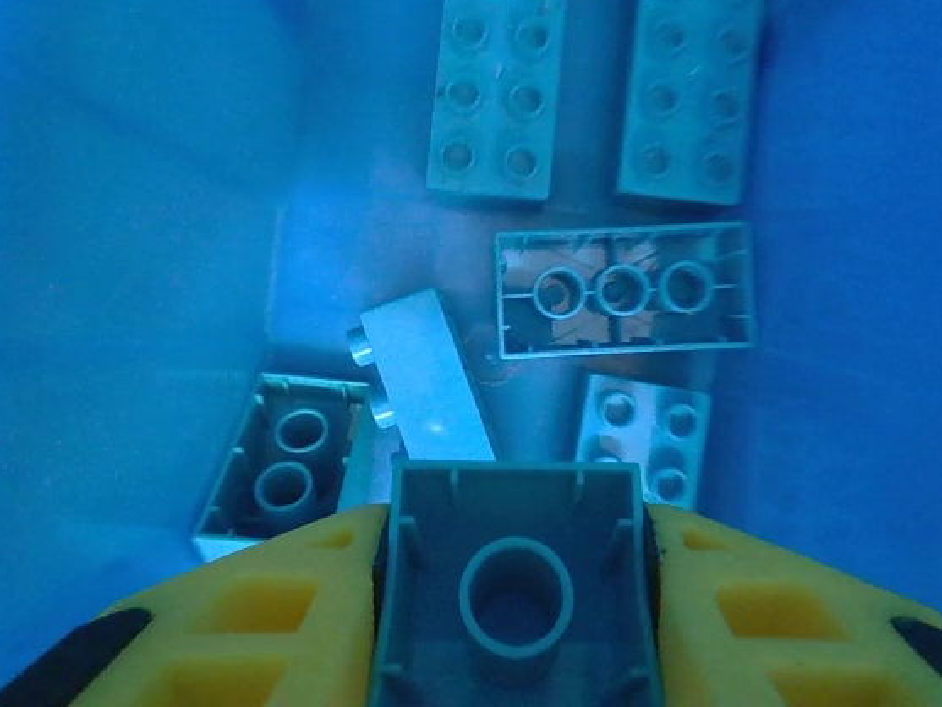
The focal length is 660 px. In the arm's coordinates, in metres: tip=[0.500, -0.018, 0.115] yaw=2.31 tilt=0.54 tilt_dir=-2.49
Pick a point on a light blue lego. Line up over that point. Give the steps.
Light blue lego: pixel (514, 525)
Spot straight below the gripper: (516, 542)
Offset right in the image ≈ -0.001 m
Offset up in the image ≈ 0.005 m
Image right, in the arm's axes = (cos(yaw), sin(yaw)) = (cos(2.31), sin(2.31)) = (-0.674, 0.739)
Image up, in the arm's axes = (-sin(yaw), cos(yaw)) = (-0.739, -0.674)
Move = offset right × image right + offset up × image up = -0.001 × (-0.674, 0.739) + 0.005 × (-0.739, -0.674) = (-0.003, -0.004) m
Target = tip + move = (0.500, -0.018) + (-0.003, -0.004) = (0.497, -0.022) m
Length of the move = √((-0.003)² + (-0.004)²) = 0.005 m
Lined up before the move (within 0.02 m)? 0.005 < 0.02, so yes
